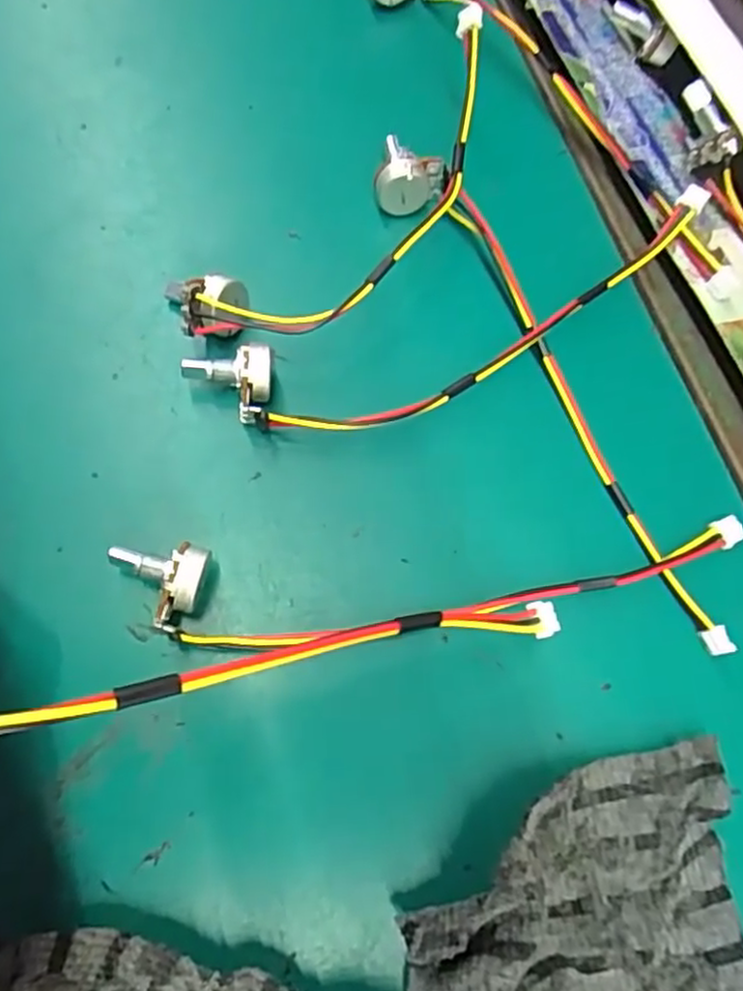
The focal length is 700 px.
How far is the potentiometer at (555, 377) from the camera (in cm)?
19.7
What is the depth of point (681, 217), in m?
0.19
